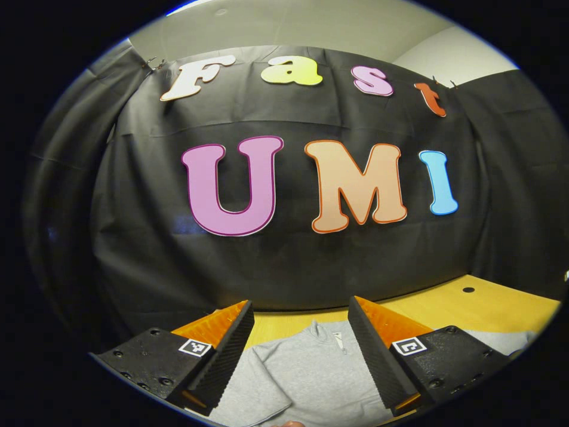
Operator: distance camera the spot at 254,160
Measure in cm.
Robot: 55.3 cm.
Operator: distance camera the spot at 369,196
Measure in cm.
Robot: 57.2 cm.
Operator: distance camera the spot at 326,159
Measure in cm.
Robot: 56.6 cm.
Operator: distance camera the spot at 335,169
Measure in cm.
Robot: 56.7 cm.
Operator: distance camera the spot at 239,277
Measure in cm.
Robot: 56.1 cm.
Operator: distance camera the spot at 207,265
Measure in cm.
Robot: 55.6 cm.
